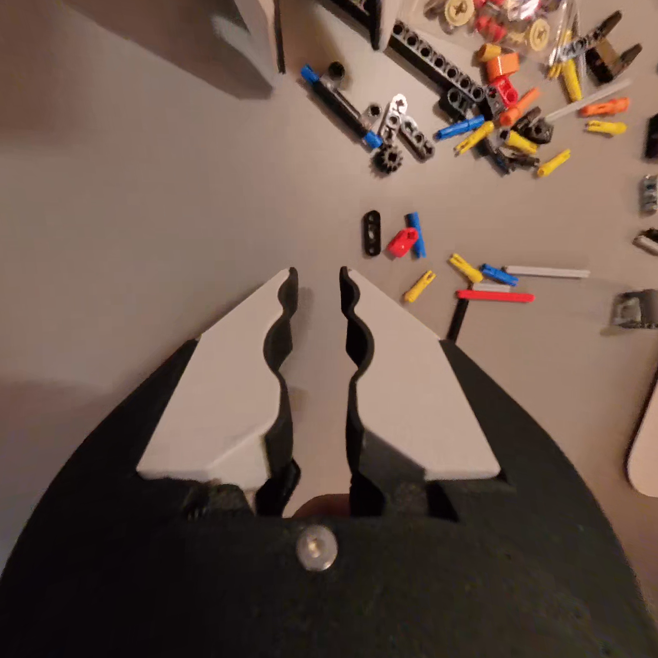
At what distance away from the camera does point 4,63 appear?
128mm

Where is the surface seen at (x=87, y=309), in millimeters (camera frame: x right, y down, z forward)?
(-111, -9, 157)

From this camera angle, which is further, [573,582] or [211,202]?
[211,202]

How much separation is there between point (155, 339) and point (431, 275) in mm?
143

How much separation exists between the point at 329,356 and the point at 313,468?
65 millimetres

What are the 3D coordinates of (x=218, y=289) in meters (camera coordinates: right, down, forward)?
(-0.054, -0.020, 0.168)

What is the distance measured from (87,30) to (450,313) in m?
0.211

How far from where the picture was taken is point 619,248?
21.1 centimetres

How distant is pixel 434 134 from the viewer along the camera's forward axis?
6.77 inches

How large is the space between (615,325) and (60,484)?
11.05 inches

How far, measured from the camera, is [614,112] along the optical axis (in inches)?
7.29

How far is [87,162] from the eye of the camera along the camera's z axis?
0.469ft

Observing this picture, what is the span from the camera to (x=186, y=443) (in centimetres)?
6.9

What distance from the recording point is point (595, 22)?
17.6cm

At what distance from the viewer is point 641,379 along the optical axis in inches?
9.42

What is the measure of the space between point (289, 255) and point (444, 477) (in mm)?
130

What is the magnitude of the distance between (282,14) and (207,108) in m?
0.053

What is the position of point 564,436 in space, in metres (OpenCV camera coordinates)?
(0.152, 0.068, 0.236)

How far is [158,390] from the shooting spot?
7.9 cm
